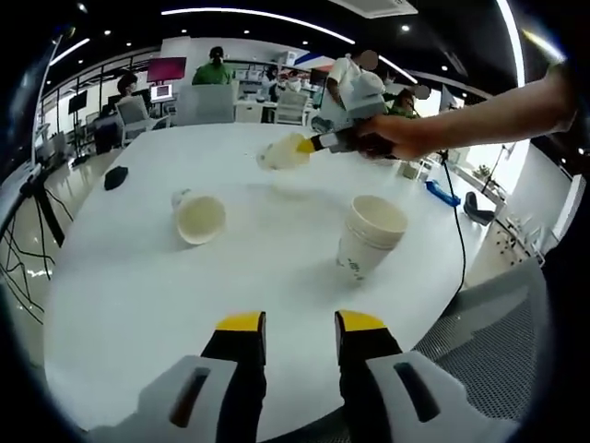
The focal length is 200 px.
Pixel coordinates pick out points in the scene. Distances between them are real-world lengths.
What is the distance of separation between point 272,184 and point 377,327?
397 millimetres

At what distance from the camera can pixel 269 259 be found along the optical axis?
0.27 m

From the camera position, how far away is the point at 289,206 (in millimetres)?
381

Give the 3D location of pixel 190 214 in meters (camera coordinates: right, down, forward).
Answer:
(-0.146, -0.007, 0.229)

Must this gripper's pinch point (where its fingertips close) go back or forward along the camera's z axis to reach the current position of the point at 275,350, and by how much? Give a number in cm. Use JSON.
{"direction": "forward", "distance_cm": 4.3}

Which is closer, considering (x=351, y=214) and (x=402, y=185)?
(x=351, y=214)

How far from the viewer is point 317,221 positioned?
0.36 meters

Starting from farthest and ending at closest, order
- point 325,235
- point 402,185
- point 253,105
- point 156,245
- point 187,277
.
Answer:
point 253,105
point 402,185
point 325,235
point 156,245
point 187,277

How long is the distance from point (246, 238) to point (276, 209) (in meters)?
0.10

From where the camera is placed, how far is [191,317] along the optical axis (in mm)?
172

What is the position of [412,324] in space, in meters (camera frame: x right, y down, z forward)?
(0.157, 0.146, 0.209)

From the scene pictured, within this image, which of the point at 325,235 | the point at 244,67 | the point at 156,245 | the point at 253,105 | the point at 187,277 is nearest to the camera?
the point at 187,277

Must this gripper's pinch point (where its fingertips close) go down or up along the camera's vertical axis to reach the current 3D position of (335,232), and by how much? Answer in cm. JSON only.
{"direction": "up", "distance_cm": 2.8}

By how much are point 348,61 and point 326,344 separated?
1856mm

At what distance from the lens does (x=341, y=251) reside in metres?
0.23

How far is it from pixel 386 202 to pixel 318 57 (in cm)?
630.9

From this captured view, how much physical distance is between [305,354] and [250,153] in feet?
1.86

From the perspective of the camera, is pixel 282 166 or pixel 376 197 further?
pixel 282 166

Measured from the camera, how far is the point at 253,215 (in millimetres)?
337

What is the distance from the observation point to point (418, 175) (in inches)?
29.63

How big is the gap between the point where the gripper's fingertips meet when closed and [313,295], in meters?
0.12

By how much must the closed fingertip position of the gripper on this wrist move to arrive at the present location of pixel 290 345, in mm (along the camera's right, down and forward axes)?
(-7, 83, 50)

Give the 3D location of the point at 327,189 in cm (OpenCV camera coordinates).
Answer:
(6.7, -7.3, 46.9)

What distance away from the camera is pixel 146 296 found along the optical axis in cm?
16.9

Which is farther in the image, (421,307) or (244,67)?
(244,67)

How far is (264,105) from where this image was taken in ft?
8.42

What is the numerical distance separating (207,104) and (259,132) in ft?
2.72
